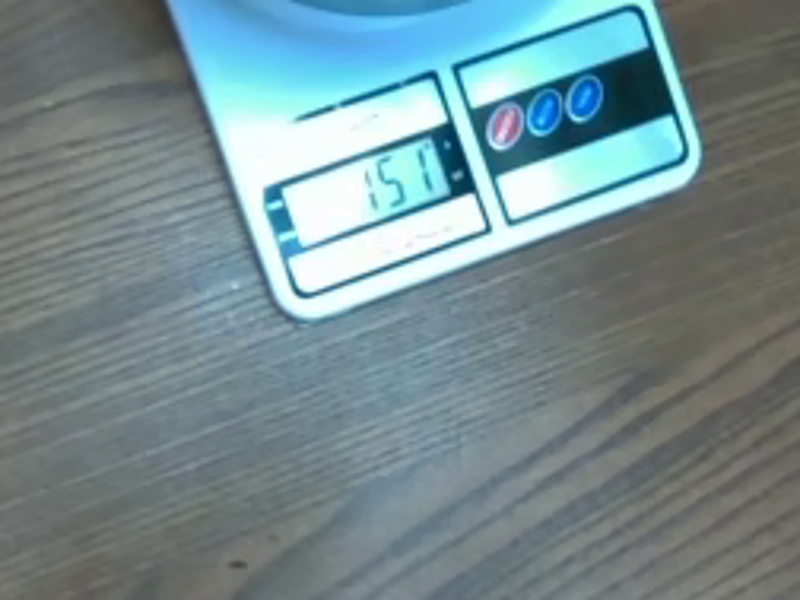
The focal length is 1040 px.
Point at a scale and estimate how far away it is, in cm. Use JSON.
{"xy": [446, 131], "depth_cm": 33.7}
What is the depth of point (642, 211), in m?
0.36
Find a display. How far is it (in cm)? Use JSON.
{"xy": [388, 185], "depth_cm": 33.6}
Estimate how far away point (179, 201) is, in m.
0.35
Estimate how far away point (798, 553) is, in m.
0.35
